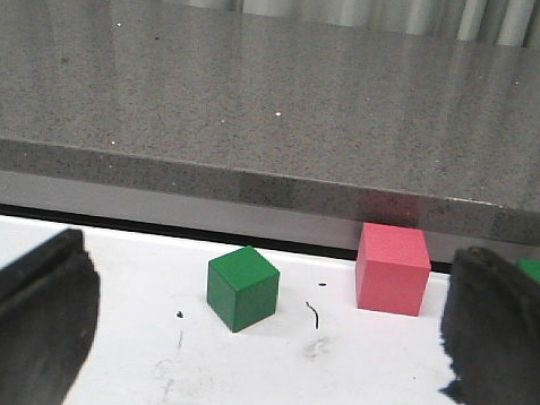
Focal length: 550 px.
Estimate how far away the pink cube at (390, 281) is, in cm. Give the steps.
Real size ≈ 8.2 cm
Edges: (386, 311), (398, 227)
Apparent size = √((398 − 386)² + (311 − 227)²) = 85 px
Depth = focal length × real size / apparent size = 550 × 8.2 / 85 = 53.1 cm
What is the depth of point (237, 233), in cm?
61.0
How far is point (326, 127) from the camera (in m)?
0.680
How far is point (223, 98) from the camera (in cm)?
72.6
